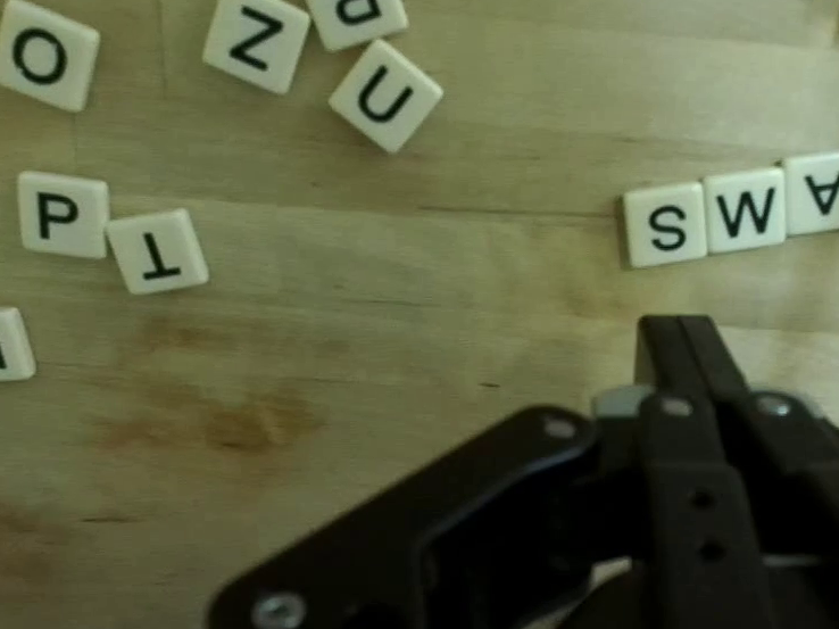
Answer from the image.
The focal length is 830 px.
What's the minimum gripper opening that fits around the tile at column 384, row 98? Tell me briefly. My estimate is 1.8 centimetres.
Please report the distance between the lens and the tile at column 384, row 98. Tell me briefly. Roughly 18.3 centimetres from the viewpoint.
